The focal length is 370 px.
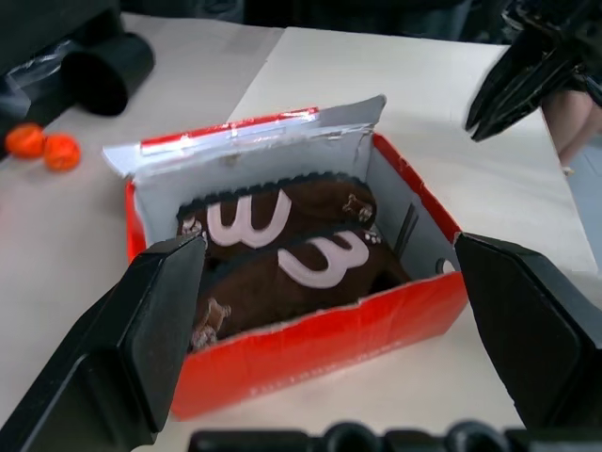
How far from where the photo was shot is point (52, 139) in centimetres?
38.1

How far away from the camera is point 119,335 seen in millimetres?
59

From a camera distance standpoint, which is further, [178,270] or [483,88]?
[483,88]

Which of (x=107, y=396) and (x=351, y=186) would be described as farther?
(x=351, y=186)

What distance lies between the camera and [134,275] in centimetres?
7.2

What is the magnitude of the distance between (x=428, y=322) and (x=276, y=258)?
11.1 cm

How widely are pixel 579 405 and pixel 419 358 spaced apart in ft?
0.704

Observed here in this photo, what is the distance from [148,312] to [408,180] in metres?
0.234

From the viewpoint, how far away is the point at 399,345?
0.259m

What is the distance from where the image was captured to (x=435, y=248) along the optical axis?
25.5cm

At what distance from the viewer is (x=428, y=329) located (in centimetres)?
25.5

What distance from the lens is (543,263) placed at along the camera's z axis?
73mm

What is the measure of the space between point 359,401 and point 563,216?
273 millimetres

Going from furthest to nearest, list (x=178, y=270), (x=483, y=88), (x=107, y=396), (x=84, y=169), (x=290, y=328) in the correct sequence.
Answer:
1. (x=84, y=169)
2. (x=483, y=88)
3. (x=290, y=328)
4. (x=178, y=270)
5. (x=107, y=396)

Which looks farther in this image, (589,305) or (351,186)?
(351,186)

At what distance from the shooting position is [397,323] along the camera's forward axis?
23.0 cm

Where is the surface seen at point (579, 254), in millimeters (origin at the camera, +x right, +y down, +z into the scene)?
(248, 25, 322)

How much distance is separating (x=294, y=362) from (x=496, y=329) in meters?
0.158

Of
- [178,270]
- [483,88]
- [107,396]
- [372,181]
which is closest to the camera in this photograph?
[107,396]

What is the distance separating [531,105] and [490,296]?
0.207m

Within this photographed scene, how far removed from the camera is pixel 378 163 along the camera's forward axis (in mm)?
298

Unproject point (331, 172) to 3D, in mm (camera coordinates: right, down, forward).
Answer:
(24, -41, 283)

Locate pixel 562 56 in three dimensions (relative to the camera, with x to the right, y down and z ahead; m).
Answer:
(0.157, -0.102, 0.217)
